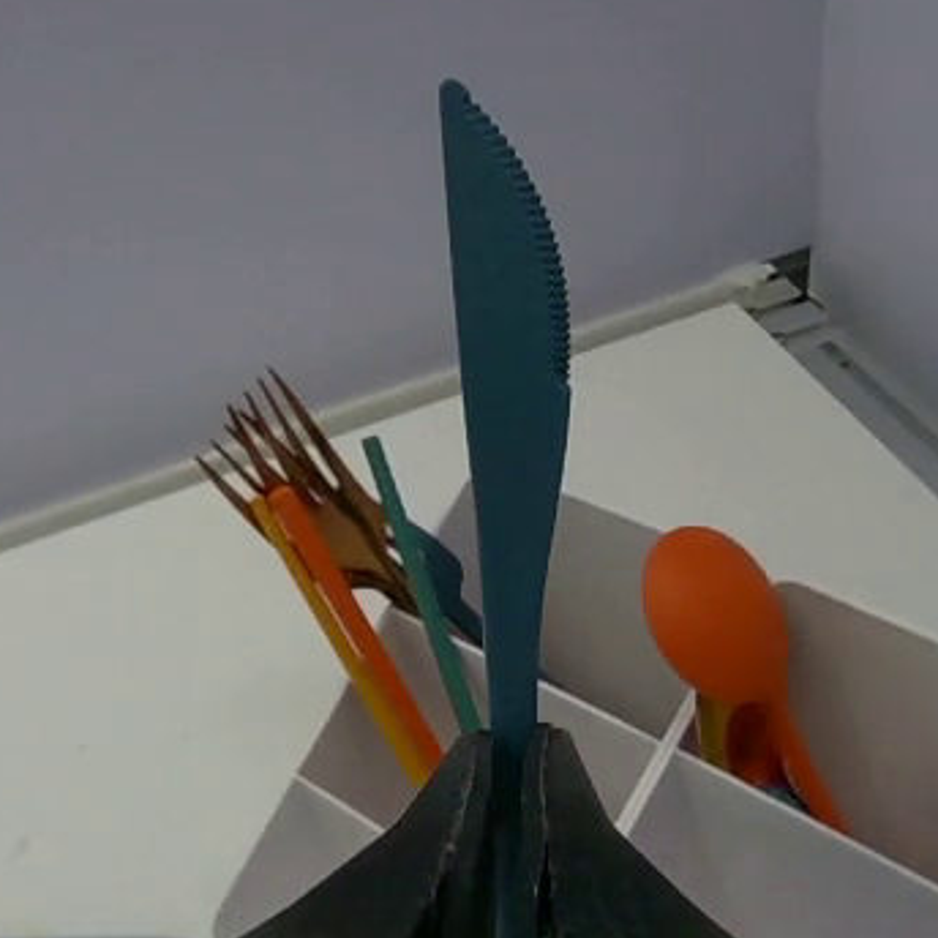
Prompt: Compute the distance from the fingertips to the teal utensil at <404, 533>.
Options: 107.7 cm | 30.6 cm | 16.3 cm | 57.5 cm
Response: 16.3 cm

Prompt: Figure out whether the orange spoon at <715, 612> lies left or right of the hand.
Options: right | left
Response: right

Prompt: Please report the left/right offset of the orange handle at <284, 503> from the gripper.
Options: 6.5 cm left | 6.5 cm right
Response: 6.5 cm left

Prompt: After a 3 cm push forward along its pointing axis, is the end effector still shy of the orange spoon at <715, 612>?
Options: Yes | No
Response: Yes

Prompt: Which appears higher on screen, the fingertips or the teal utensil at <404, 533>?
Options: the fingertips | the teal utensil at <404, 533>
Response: the teal utensil at <404, 533>

